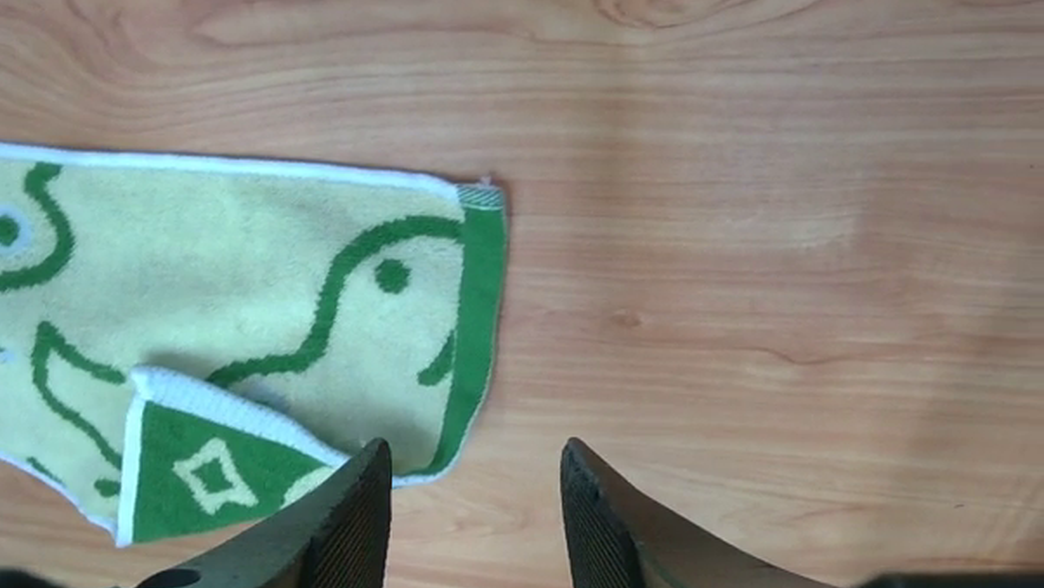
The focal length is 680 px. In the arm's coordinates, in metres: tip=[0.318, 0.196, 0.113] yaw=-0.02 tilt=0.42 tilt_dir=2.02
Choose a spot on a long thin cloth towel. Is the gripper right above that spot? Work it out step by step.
Long thin cloth towel: at (174, 335)
Going straight down, the gripper lands at: (534, 297)
Gap right in the image ~ -0.137 m
Gap up in the image ~ -0.022 m
Image right, in the arm's axes = (cos(yaw), sin(yaw)) = (cos(-0.02), sin(-0.02)) = (1.000, -0.020)
Image up, in the arm's axes = (-sin(yaw), cos(yaw)) = (0.020, 1.000)
Move = gap right * image right + gap up * image up = -0.137 * (1.000, -0.020) + (-0.022) * (0.020, 1.000) = (-0.137, -0.019) m
New position = tip + move = (0.318, 0.196) + (-0.137, -0.019) = (0.181, 0.177) m
Distance to move = sqrt((-0.137)**2 + (-0.019)**2) = 0.138 m
Lined up (within 0.02 m)? 0.138 >= 0.02, so no
